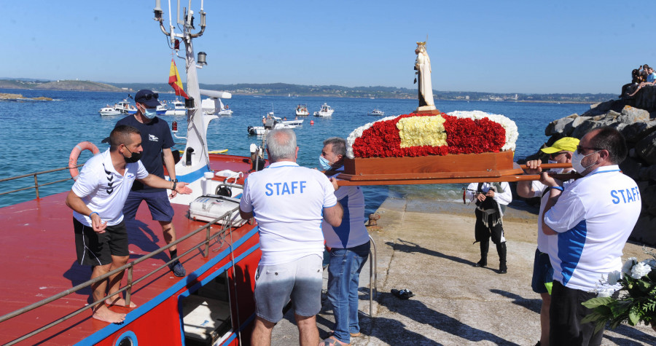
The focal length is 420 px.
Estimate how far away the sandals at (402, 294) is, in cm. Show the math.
Edges: (391, 294), (413, 294)
Real span ≈ 30.7 cm
Span in pixels = 413 − 391 = 22 px
Depth = focal length × real span / span in pixels = 420 × 30.7 / 22 = 586.1 cm
